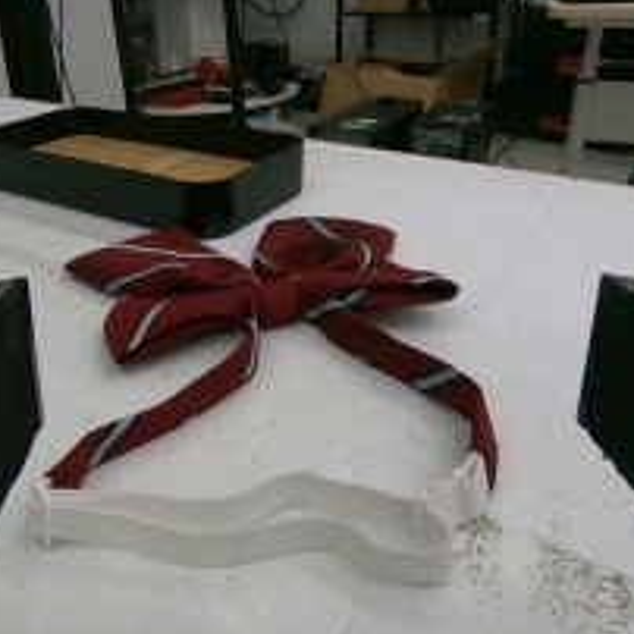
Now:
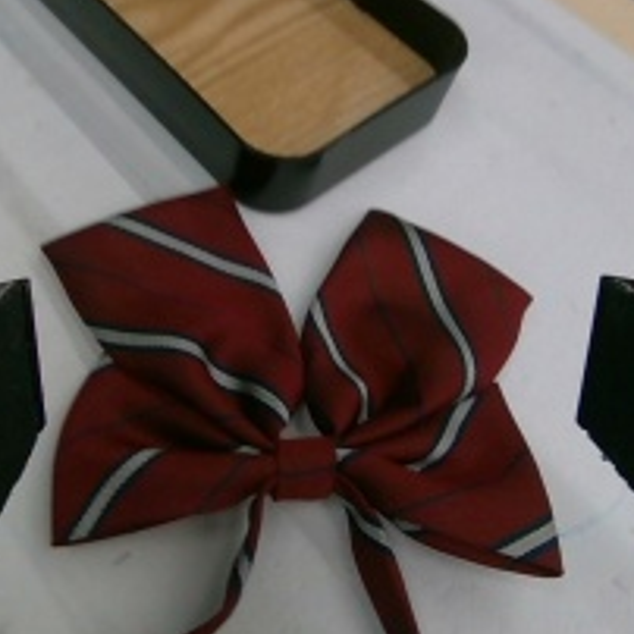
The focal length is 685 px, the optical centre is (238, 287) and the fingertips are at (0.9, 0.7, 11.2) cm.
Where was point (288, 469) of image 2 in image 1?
[264, 291]
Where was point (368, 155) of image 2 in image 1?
[264, 200]
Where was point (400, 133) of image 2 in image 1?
[280, 189]
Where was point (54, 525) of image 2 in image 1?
[113, 351]
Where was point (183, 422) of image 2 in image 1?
[185, 295]
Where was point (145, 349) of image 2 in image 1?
[149, 275]
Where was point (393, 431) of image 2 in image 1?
[326, 269]
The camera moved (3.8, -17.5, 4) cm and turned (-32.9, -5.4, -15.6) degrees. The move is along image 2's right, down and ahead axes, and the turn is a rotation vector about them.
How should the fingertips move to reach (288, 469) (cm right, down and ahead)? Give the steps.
Match in image 1: (264, 291)
Lens distortion: small
Corrected for the turn = (264, 291) rotated by (32.9, 5.4, 15.6) degrees = (400, -128)
Shift in y = -128 - 469 = -597 px
Pixels from centre = -128 - 287 = -415 px
Depth = (focal length * move down - pixels from centre * move ahead) / shift = (685 * (-17.5) - (-415) * 4) / (-597) = (-11987.5 - (-1660)) / (-597) = -10327.5 / (-597) = 17.3 cm
Right of the camera = (x - centre x) * depth / focal length = (288 - 238) * 17.3 / 685 = 1.3 cm
Down from the camera = (y - centre y) * depth / focal length = (469 - 287) * 17.3 / 685 = 4.6 cm
Offset = (right, down, depth) - fingertips = (1.3, 4.6, 17.3) - (0.9, 0.7, 11.2) = (0.4, 3.9, 6.1) cm
Between the fingers? no
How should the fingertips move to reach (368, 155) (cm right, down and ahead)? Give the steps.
Match in image 1: (264, 200)
Lens distortion: small
Corrected for the turn = (264, 200) rotated by (32.9, 5.4, 15.6) degrees = (442, -262)
Shift in y = -262 - 155 = -417 px
Pixels from centre = -262 - 287 = -549 px
Depth = (focal length * move down - pixels from centre * move ahead) / shift = (685 * (-17.5) - (-549) * 4) / (-417) = (-11987.5 - (-2196)) / (-417) = -9791.5 / (-417) = 23.5 cm
Right of the camera = (x - centre x) * depth / focal length = (368 - 238) * 23.5 / 685 = 4.5 cm
Down from the camera = (y - centre y) * depth / focal length = (155 - 287) * 23.5 / 685 = -4.5 cm
Offset = (right, down, depth) - fingertips = (4.5, -4.5, 23.5) - (0.9, 0.7, 11.2) = (3.6, -5.2, 12.3) cm
Between the fingers? no
